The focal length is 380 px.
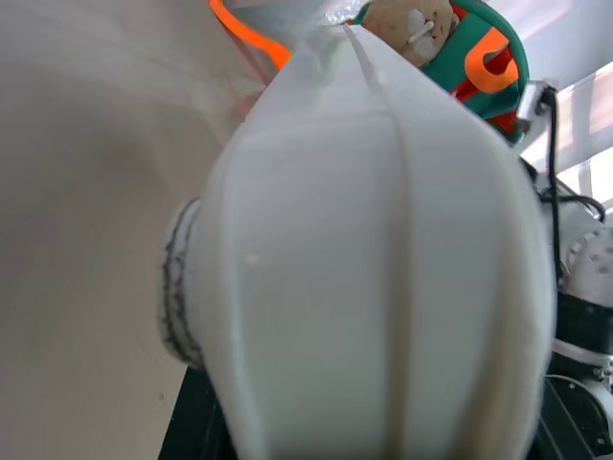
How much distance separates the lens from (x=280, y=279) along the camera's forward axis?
0.062 meters

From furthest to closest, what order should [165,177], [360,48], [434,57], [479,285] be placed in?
[434,57] → [165,177] → [360,48] → [479,285]

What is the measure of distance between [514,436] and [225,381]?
4.8 centimetres

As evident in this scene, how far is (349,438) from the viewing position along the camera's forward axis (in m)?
0.062

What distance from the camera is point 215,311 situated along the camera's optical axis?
6.4 centimetres

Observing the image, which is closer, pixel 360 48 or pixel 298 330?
pixel 298 330

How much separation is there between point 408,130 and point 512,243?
0.026 metres

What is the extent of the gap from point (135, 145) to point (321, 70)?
0.212 metres

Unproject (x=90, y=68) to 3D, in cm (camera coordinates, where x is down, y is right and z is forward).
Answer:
(-11.7, -15.4, 26.7)

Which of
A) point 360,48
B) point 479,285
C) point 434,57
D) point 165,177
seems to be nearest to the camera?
point 479,285

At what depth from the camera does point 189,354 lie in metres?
0.070

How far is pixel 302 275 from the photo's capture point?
0.061m

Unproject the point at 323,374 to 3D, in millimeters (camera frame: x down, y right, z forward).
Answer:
(23, 3, 61)

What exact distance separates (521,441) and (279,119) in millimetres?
73

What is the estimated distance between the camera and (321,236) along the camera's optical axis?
0.061 m

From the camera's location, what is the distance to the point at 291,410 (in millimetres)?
61

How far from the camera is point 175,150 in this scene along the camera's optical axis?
0.961 ft

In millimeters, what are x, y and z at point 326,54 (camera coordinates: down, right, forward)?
(-46, 5, 98)

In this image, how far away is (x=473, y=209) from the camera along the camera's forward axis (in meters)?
0.061

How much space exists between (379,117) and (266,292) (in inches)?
1.50

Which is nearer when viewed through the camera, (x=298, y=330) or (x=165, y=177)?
(x=298, y=330)

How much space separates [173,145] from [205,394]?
0.261 metres

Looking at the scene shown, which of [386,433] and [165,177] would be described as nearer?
[386,433]
